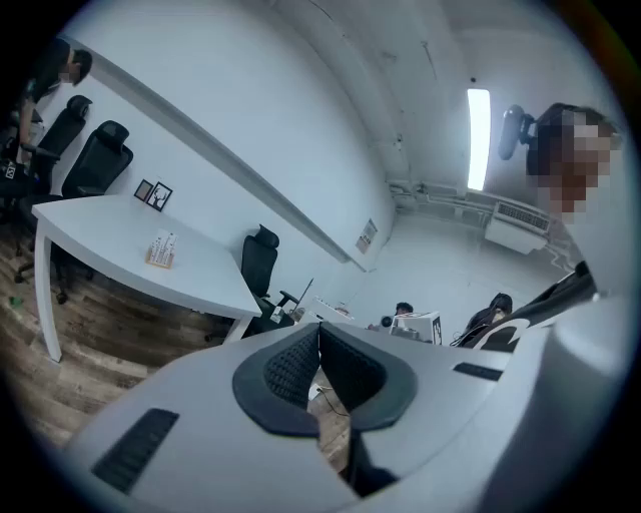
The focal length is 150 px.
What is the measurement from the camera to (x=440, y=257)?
2.247 m

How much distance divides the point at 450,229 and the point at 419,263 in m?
0.906

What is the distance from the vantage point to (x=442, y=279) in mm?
2097

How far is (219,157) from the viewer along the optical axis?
1030mm

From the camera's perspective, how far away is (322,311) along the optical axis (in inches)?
43.05

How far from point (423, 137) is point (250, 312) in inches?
103.56

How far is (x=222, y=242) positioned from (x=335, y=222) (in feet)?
4.358

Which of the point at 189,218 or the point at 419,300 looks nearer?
the point at 189,218

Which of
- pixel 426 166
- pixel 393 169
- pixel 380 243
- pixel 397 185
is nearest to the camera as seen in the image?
pixel 426 166

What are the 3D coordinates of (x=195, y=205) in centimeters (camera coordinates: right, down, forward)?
(-105.3, -40.9, 103.8)

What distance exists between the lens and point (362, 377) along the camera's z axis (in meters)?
0.066

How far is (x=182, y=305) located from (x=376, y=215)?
8.908 feet

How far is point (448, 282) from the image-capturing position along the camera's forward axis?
2.018 m

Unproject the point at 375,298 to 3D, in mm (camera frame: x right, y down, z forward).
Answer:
(1016, 814, 2632)

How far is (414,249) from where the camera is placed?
2589 mm

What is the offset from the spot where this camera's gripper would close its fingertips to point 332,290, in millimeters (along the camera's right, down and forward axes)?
(202, 575, 2465)

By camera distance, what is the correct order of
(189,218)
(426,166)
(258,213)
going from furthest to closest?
(426,166), (258,213), (189,218)

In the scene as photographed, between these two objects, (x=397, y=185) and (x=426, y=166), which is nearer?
(x=426, y=166)

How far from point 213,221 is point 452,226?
11.907ft

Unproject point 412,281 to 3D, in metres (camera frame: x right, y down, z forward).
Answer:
(1.612, 0.474, 2.382)

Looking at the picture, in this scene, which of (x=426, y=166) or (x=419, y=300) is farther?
(x=419, y=300)

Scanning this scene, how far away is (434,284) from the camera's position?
84.31 inches

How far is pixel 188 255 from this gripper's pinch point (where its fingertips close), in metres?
0.881

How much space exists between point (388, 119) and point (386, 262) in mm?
2354

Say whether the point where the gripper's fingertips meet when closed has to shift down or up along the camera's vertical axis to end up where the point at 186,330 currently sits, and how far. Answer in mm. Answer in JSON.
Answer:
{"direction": "down", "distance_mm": 564}

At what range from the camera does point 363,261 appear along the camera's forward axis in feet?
8.791

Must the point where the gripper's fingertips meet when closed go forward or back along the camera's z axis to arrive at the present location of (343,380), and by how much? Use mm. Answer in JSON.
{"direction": "back", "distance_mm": 30}
